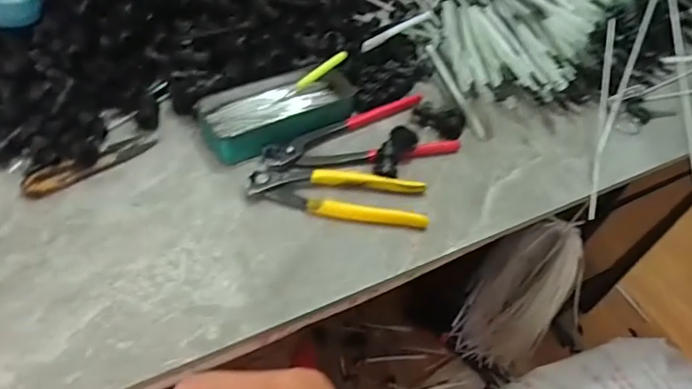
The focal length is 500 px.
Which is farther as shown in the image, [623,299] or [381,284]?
[623,299]

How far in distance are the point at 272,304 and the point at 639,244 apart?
1.08m

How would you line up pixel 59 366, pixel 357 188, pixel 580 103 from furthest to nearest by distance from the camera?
pixel 580 103 → pixel 357 188 → pixel 59 366

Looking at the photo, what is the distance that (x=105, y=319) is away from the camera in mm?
365

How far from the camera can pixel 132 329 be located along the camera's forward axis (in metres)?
0.36

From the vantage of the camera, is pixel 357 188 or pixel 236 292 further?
pixel 357 188

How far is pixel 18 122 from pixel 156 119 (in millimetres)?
120

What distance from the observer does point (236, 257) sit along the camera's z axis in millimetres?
410

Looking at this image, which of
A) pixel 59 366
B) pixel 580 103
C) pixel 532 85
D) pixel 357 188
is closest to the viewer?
pixel 59 366

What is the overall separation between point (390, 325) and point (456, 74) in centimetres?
79.6

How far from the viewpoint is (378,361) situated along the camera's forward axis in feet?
3.77

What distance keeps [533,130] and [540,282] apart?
439 millimetres

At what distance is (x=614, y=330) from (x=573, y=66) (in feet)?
3.35

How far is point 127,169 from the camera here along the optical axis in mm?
461

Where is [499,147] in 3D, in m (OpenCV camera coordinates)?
(0.168, -0.051, 0.543)

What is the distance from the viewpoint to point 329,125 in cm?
51.4

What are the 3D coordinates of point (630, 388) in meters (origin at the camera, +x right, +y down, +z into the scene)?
(0.515, 0.351, 0.900)

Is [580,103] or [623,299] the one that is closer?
[580,103]

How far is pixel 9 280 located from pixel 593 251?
60.15 inches

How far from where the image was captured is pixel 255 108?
0.51 m

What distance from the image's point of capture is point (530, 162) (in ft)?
1.71

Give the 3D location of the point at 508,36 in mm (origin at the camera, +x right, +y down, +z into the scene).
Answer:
(196, -191, 598)

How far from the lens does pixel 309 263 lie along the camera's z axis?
41.4 cm
